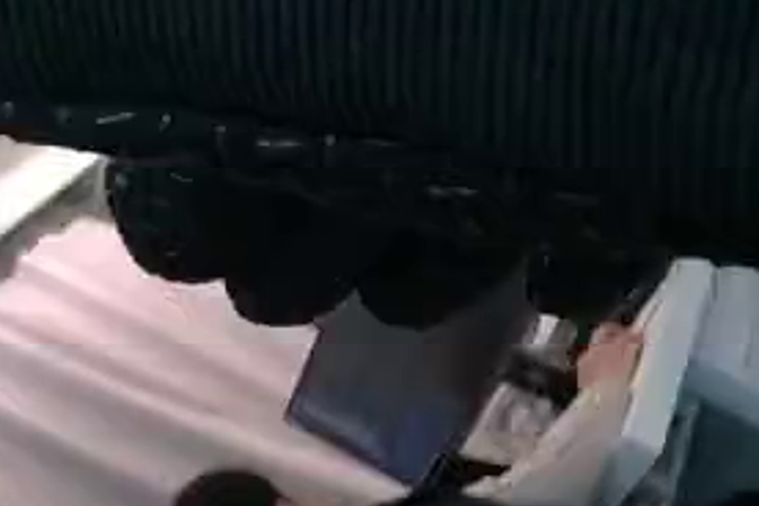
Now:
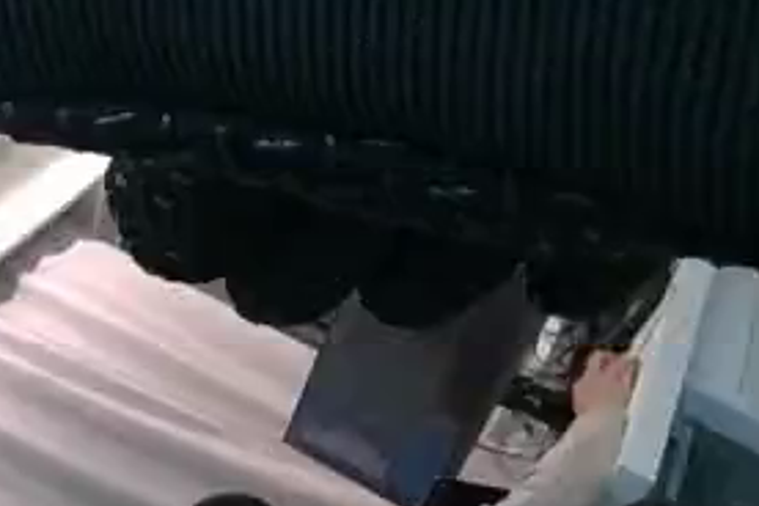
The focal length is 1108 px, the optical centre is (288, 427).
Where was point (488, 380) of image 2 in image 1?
[491, 357]
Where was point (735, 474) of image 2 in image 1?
[742, 452]
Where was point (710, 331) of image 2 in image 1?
[717, 307]
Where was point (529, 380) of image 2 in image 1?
[532, 357]
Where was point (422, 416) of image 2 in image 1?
[424, 393]
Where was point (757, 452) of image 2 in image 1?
out of view
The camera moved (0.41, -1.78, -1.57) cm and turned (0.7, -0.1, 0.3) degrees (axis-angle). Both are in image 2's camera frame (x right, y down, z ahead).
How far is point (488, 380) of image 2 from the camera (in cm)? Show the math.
Match in image 1: (491, 357)
Lens distortion: small
Corrected for the turn = (491, 357) rotated by (-0.7, 0.1, -0.3) degrees = (493, 369)
Shift in y = 369 − 380 = -11 px
Pixels from centre = 369 − 427 = -58 px
Depth = (focal length × move down − pixels from centre × move ahead) ÷ shift = (1108 × (-1.78) − (-58) × (-1.57)) ÷ (-11) = (-1972.24 − 91.06) ÷ (-11) = -2063.3 ÷ (-11) = 187.6 cm
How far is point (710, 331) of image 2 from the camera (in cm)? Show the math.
Match in image 1: (717, 307)
Lens distortion: small
Corrected for the turn = (717, 307) rotated by (-0.7, 0.1, -0.3) degrees = (718, 318)
Shift in y = 318 − 331 = -13 px
Pixels from centre = 318 − 427 = -109 px
Depth = (focal length × move down − pixels from centre × move ahead) ÷ shift = (1108 × (-1.78) − (-109) × (-1.57)) ÷ (-13) = (-1972.24 − 171.13) ÷ (-13) = -2143.37 ÷ (-13) = 164.9 cm
